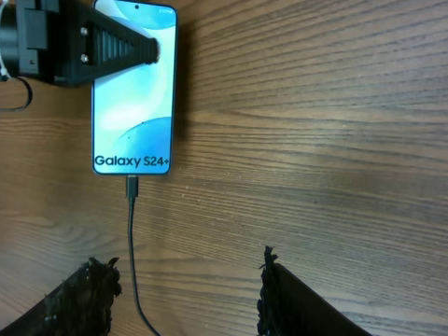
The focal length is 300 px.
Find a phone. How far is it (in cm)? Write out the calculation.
Pixel: (133, 92)
Edge pixels: (92, 86), (174, 89)
Apparent span = sqrt((174 - 92)**2 + (89 - 86)**2) = 82 px
Actual span ~ 7.3 cm
Distance from the camera = focal length * actual span / apparent span = 300 * 7.3 / 82 = 26.7 cm
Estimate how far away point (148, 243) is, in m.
0.382
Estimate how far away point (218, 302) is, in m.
0.339
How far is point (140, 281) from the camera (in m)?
0.397
